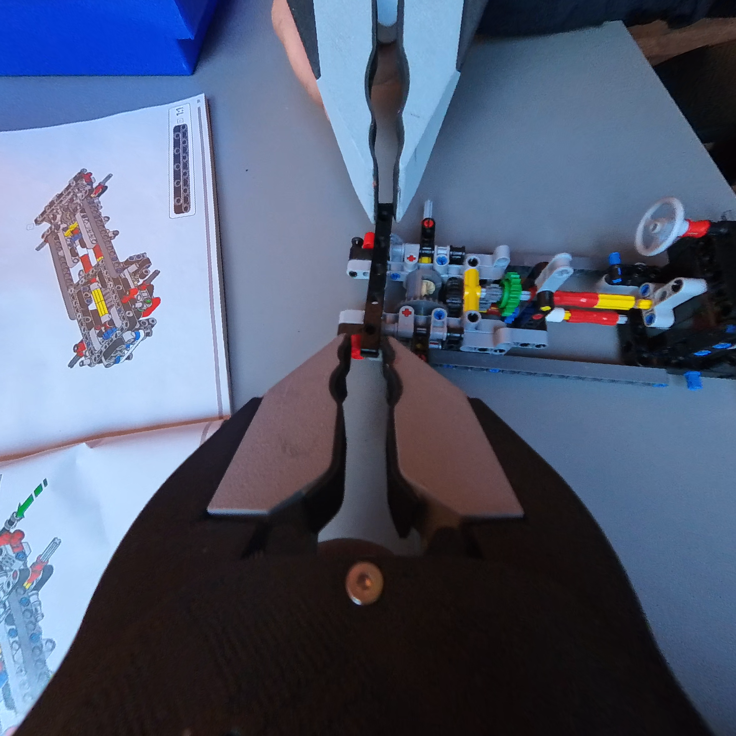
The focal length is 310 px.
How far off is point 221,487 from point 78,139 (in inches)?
12.58

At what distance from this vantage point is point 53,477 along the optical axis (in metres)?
0.145

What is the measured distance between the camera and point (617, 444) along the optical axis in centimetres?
15.4

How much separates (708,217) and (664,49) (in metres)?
1.652

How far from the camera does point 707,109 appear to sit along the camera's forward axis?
24.4cm

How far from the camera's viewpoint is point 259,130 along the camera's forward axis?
0.760 ft

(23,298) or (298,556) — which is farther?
(23,298)

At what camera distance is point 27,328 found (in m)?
0.186

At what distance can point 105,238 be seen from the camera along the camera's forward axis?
204 millimetres

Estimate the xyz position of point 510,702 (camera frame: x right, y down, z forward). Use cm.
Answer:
(1.8, 4.2, 3.9)

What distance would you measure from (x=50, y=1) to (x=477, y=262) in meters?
0.343

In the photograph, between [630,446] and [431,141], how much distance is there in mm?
178

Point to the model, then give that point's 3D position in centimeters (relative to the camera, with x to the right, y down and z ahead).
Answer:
[518,294], at (7.2, -3.5, 14.8)

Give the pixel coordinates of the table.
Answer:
(613,460)

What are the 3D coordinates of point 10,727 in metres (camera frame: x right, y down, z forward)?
(-0.143, 0.144, 0.124)

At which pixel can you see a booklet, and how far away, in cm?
[119, 278], 19.4 cm

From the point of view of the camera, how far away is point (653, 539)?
14.1 cm

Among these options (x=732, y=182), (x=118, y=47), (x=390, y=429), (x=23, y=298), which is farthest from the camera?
(x=732, y=182)

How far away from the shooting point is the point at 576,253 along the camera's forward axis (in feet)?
0.615

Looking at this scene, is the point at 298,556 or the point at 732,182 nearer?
the point at 298,556
